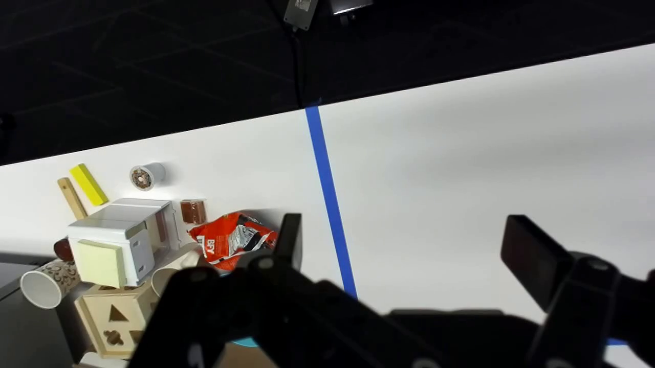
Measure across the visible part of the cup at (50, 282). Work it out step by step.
True size ≈ 7.9 cm
Edge pixels: (43, 266), (59, 303)
Size in pixels = √((59 - 43)² + (303 - 266)²) = 40 px
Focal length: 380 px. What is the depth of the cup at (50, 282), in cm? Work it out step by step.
Distance from the camera = focal length · true size / size in pixels = 380 · 7.9 / 40 = 75.0 cm
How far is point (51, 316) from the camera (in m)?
0.793
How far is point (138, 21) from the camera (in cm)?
157.1
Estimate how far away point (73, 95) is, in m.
1.765
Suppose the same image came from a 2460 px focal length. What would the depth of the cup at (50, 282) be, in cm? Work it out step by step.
Distance from the camera = focal length · true size / size in pixels = 2460 · 7.9 / 40 = 485.9 cm
